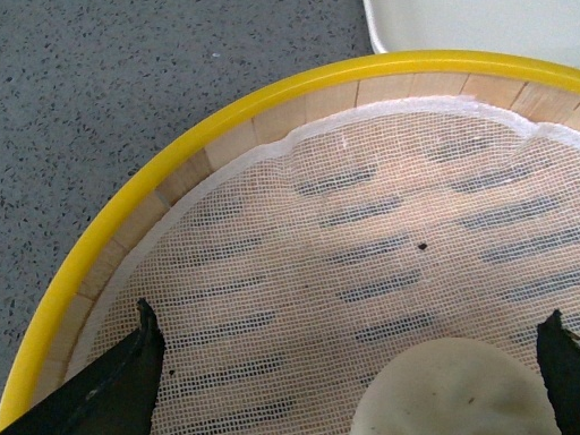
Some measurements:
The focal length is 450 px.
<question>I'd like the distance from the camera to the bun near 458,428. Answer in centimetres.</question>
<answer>10.1</answer>
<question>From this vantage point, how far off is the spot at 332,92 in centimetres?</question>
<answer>13.9</answer>
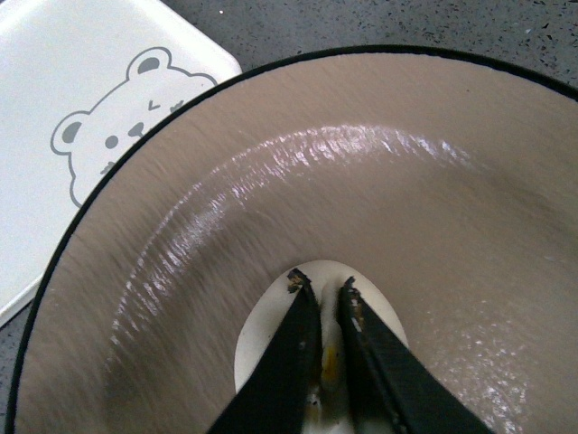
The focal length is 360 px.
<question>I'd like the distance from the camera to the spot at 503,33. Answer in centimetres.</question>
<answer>18.8</answer>
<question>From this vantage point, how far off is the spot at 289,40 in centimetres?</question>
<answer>22.7</answer>
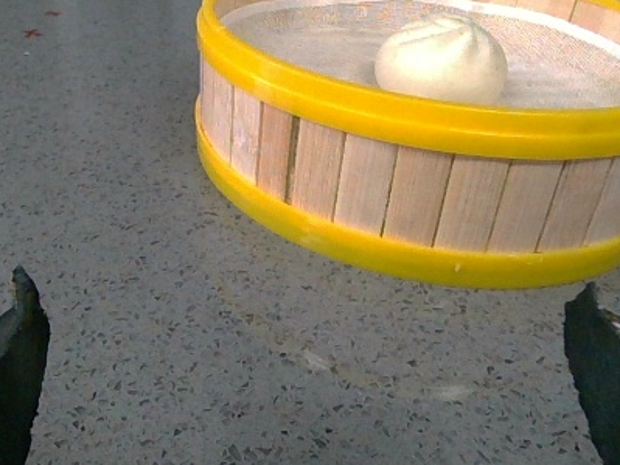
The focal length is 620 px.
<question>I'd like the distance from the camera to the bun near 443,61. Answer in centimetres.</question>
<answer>26.6</answer>
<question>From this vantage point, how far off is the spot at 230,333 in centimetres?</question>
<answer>19.6</answer>
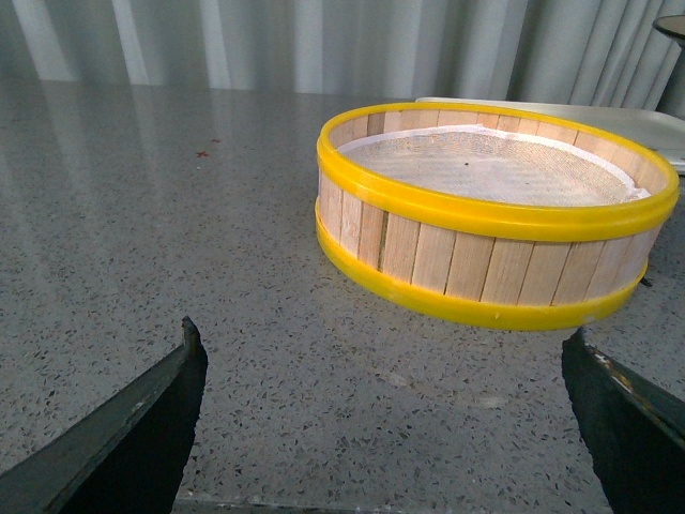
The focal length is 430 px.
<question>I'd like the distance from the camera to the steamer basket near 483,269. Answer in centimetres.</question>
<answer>20.3</answer>
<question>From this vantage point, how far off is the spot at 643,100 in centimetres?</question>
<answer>70.9</answer>
